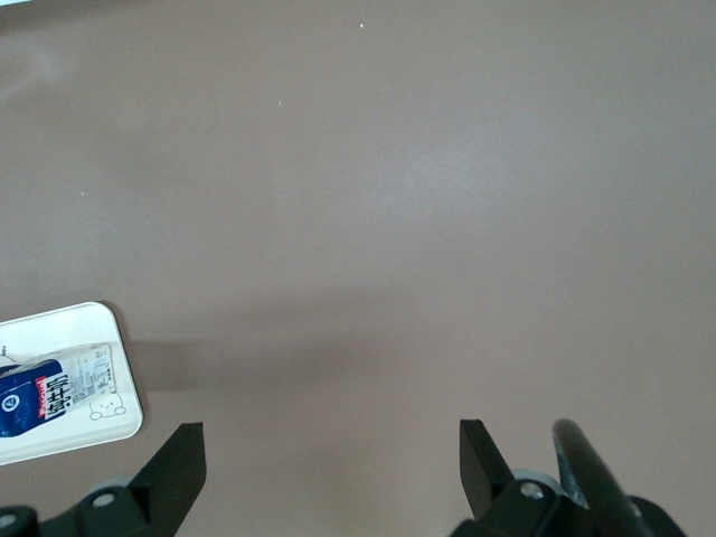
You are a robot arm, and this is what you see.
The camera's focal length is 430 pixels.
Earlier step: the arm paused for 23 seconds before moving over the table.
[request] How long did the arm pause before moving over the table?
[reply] 23 seconds
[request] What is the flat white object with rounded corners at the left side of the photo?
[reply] It looks like a white tray with a small cartoon animal drawn on it.
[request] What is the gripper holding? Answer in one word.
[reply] Nothing
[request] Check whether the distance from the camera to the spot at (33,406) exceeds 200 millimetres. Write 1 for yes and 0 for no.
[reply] 1
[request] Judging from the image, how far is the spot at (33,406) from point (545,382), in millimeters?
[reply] 668 millimetres
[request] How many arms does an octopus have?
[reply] Eight arms
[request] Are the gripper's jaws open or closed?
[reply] The gripper's jaws are wide open.
